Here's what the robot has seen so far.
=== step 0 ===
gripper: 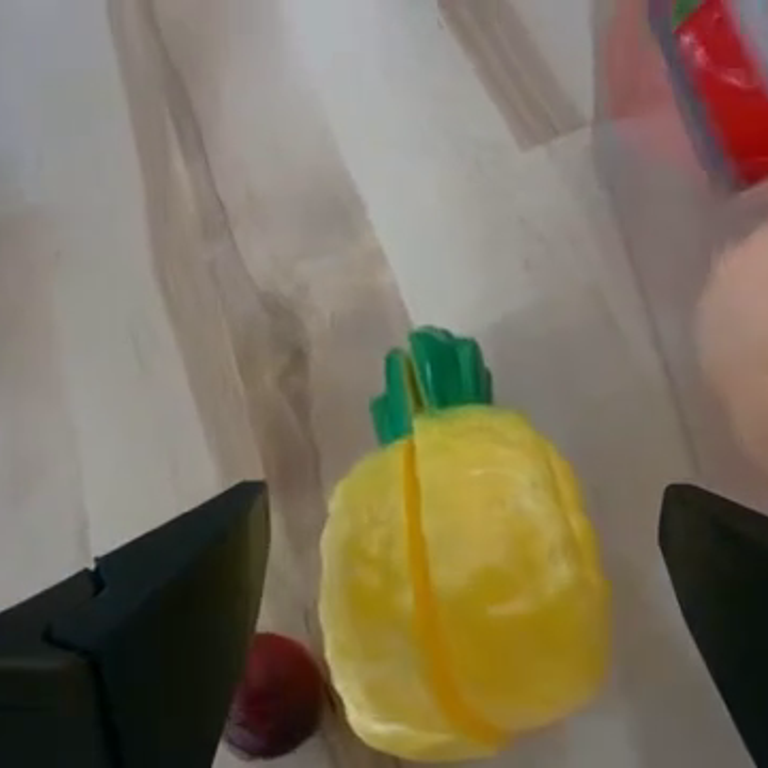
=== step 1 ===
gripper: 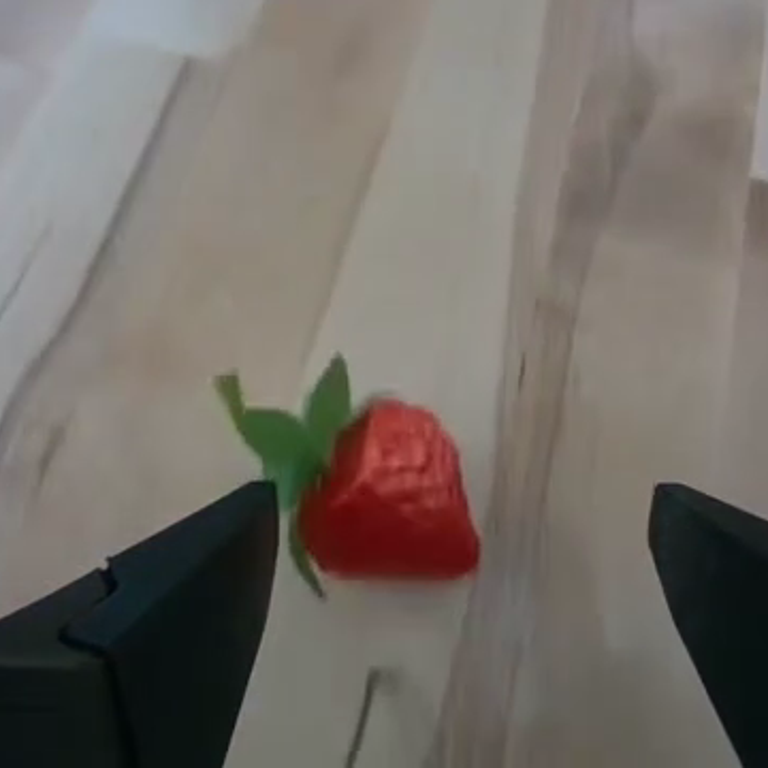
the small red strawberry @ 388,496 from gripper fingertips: 0.013 m
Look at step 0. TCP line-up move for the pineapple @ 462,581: 0.002 m left, 0.005 m down
